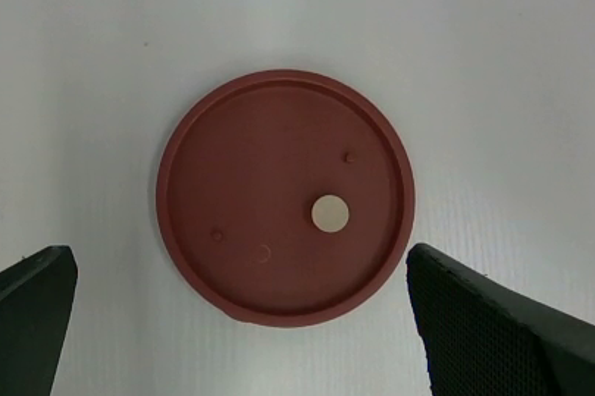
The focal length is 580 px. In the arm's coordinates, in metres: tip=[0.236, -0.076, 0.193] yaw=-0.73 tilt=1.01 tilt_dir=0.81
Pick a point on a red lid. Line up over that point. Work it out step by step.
Red lid: at (281, 254)
Spot straight below the gripper: (224, 263)
Error right in the picture ≈ 0.032 m
Error up in the picture ≈ 0.006 m
Picture right, in the arm's axes = (cos(yaw), sin(yaw)) = (cos(-0.73), sin(-0.73)) = (0.745, -0.667)
Picture up, in the arm's axes = (-sin(yaw), cos(yaw)) = (0.667, 0.745)
Move = error right × picture right + error up × picture up = 0.032 × (0.745, -0.667) + 0.006 × (0.667, 0.745) = (0.028, -0.017) m
Target = tip + move = (0.236, -0.076) + (0.028, -0.017) = (0.264, -0.093) m
Length of the move = √(0.028² + (-0.017)²) = 0.033 m
Already lined up (within 0.02 m)? 0.033 ≥ 0.02, so no
